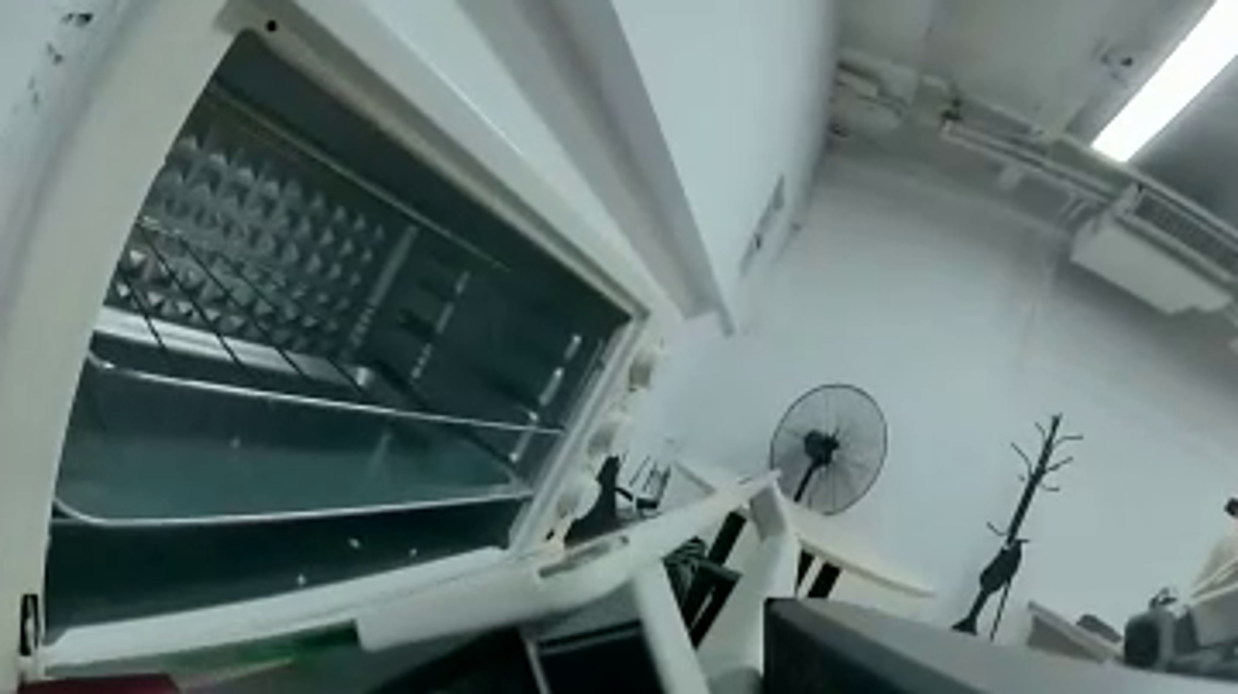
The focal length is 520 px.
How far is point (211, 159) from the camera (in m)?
0.272
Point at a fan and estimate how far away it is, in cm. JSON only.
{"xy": [830, 448], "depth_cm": 282.2}
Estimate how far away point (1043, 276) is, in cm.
293.2
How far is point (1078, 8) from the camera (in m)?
1.597
